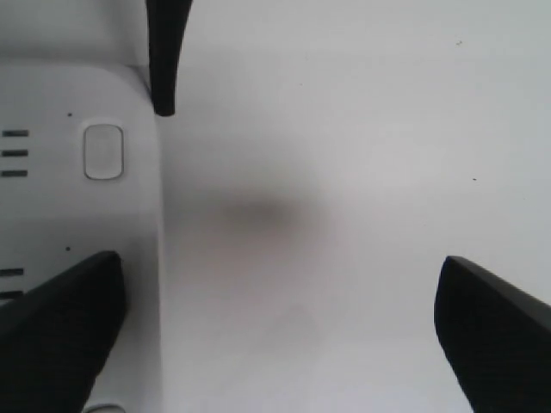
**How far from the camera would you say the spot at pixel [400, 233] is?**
Maybe 17.9 cm.

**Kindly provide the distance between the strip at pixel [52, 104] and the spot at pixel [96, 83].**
Looks like 1.5 cm.

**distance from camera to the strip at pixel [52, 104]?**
Approximately 13.2 cm.

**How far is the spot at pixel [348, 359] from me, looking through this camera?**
Roughly 16.6 cm.

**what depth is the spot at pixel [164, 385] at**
It's 15.0 cm away.

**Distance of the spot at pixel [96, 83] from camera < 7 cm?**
no

